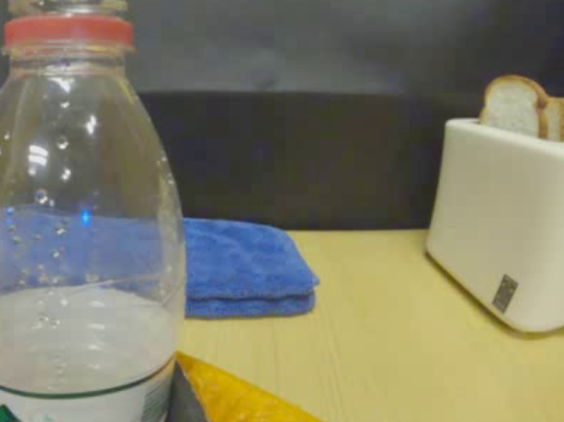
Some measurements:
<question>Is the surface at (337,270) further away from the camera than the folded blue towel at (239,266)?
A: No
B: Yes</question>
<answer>B</answer>
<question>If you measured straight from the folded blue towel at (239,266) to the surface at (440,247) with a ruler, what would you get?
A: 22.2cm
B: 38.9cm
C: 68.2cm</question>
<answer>A</answer>
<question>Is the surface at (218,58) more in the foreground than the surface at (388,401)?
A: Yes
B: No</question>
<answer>B</answer>
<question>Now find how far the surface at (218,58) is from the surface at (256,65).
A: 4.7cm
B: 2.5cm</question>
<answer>A</answer>
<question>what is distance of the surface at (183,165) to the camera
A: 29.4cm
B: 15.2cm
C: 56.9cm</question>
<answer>C</answer>
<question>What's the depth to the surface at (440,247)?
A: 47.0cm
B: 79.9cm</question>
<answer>A</answer>
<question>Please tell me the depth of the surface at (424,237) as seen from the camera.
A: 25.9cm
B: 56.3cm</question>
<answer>B</answer>
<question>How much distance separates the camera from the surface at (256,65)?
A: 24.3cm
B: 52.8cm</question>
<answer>B</answer>
